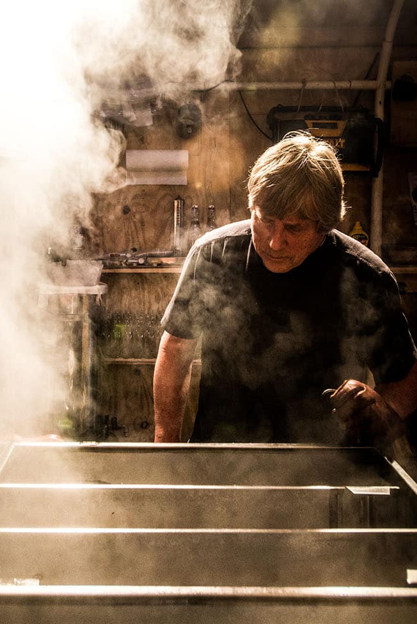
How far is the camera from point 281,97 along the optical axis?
4.46 metres

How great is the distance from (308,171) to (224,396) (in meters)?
0.86

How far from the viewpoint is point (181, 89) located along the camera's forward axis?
4319 mm

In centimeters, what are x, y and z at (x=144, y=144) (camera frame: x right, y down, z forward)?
(-53, -140, 448)

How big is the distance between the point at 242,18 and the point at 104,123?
4.51ft

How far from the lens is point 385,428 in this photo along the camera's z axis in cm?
155

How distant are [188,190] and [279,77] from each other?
1.18 m

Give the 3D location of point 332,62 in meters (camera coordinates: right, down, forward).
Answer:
(1.02, -2.04, 4.43)

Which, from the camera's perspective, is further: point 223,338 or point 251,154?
point 251,154

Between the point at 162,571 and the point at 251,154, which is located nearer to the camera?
the point at 162,571

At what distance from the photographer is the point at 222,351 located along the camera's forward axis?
2070 mm

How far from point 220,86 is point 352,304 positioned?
297cm

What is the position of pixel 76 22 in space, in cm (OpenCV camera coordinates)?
(-81, -177, 321)

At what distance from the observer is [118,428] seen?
456 cm

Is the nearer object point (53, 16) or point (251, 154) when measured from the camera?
point (53, 16)

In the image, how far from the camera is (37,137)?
118 inches

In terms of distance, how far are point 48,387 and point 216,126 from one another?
8.01 feet

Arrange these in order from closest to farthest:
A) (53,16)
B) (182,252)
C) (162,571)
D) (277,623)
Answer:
(277,623), (162,571), (53,16), (182,252)

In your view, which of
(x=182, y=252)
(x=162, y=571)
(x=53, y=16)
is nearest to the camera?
(x=162, y=571)

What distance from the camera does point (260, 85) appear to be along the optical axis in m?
4.31

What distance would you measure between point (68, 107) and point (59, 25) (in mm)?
690

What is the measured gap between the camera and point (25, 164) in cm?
156

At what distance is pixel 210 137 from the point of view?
4473 millimetres
